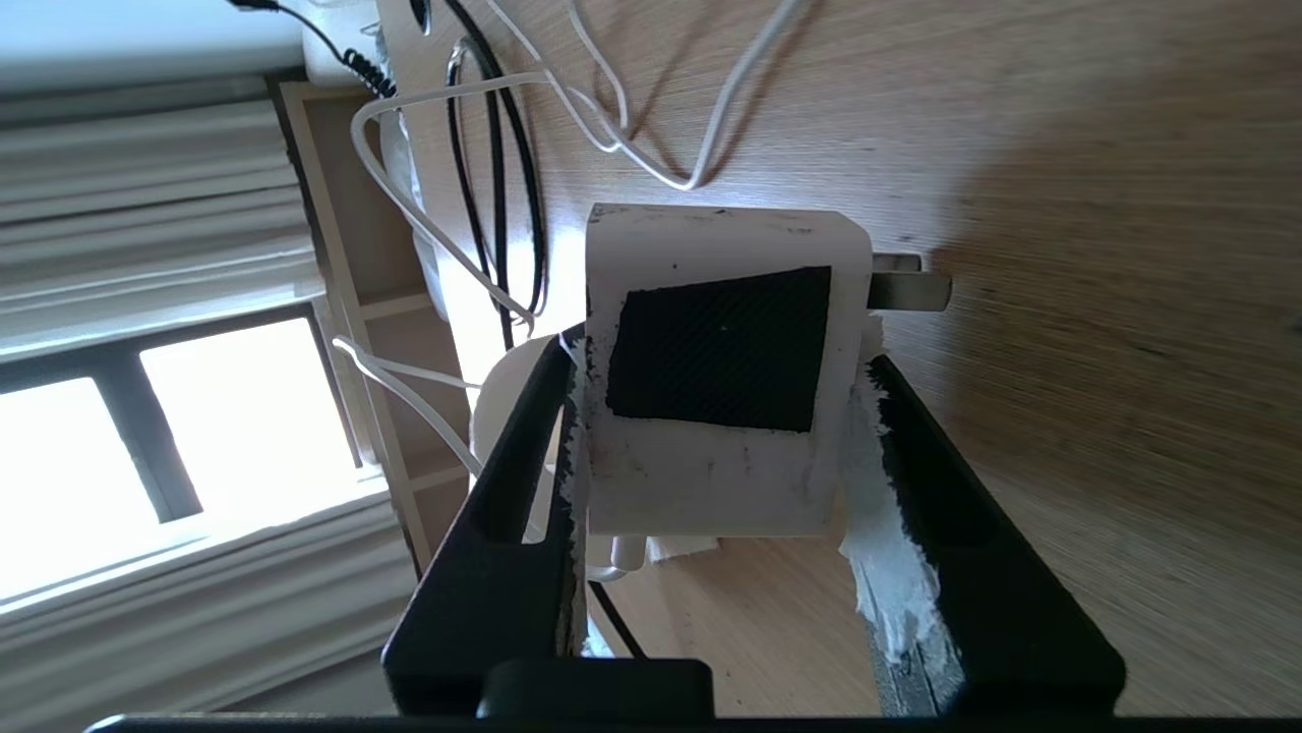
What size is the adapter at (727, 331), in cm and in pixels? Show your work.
Actual span ≈ 6.0 cm
Endpoints: (723, 536), (730, 208)
Span in the image = √((730 - 723)² + (536 - 208)²) = 328 px
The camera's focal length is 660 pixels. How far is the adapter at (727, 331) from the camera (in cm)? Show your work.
Distance = focal length × actual span / span in the image = 660 × 6.0 / 328 = 12.1 cm
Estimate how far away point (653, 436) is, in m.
0.117
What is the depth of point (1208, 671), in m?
0.105
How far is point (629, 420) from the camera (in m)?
0.116
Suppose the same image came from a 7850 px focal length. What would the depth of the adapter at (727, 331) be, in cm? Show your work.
Distance = focal length × actual span / span in the image = 7850 × 6.0 / 328 = 143.6 cm
